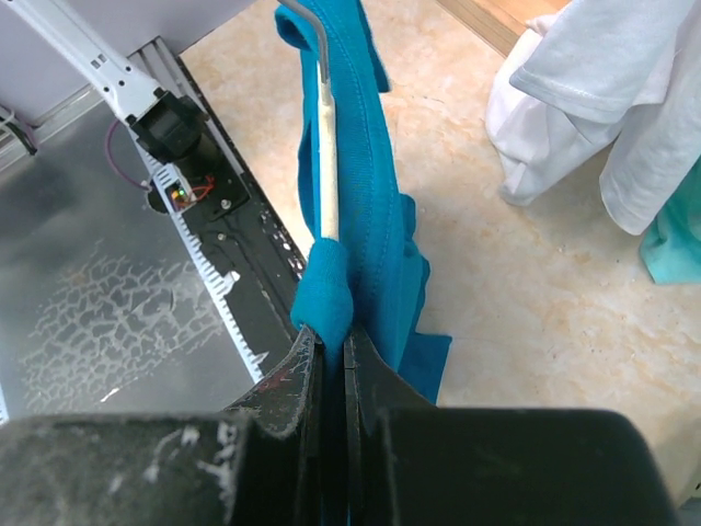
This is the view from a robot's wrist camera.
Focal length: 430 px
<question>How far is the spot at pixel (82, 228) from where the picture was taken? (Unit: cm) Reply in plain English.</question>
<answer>The z-distance from the camera to the spot at pixel (82, 228) is 68.0 centimetres.</answer>
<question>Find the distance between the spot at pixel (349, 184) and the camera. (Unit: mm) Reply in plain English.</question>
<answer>The spot at pixel (349, 184) has a depth from the camera of 161 millimetres.</answer>
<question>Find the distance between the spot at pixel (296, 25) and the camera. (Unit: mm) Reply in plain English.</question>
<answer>From where the picture was taken, the spot at pixel (296, 25) is about 184 millimetres away.</answer>
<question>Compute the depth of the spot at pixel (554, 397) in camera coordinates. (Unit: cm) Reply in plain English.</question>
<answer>The range from the camera to the spot at pixel (554, 397) is 46.7 centimetres.</answer>
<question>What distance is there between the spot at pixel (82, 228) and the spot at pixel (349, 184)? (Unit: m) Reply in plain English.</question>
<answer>Between the spot at pixel (82, 228) and the spot at pixel (349, 184), the distance is 0.673 metres.</answer>
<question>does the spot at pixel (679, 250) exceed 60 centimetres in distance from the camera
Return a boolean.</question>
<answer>false</answer>
